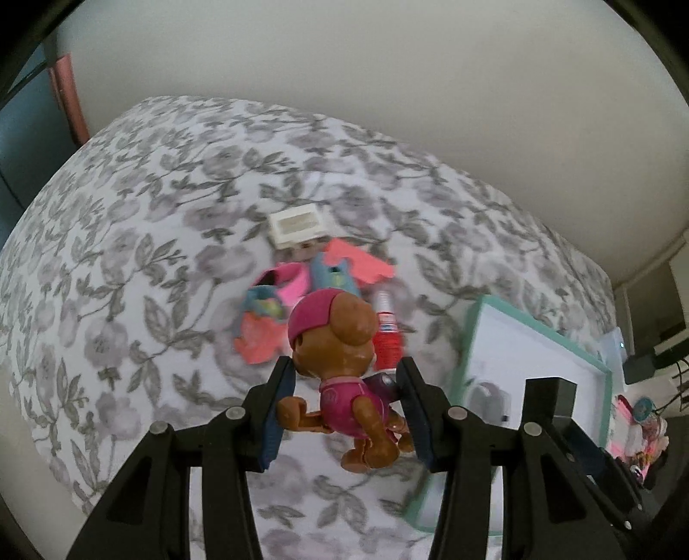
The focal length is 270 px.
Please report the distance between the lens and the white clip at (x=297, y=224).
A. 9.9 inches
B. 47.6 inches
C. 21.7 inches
A
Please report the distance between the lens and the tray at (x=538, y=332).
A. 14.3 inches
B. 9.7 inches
B
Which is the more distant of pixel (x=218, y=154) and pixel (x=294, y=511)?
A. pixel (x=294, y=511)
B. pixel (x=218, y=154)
B
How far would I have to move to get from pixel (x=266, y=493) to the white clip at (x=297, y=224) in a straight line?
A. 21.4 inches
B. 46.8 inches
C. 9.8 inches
C
